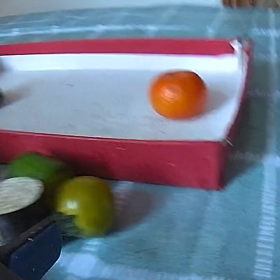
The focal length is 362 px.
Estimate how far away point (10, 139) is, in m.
0.221
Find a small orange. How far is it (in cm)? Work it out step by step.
Position in the image: (177, 93)
Edge pixels: (149, 95), (207, 95)
Apparent size = 207 - 149 = 58 px
True size ≈ 4.5 cm
Distance = focal length × true size / apparent size = 362 × 4.5 / 58 = 28.1 cm
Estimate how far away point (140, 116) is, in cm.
29.4
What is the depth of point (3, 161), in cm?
23.9
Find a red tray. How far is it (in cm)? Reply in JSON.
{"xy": [104, 152], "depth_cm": 20.9}
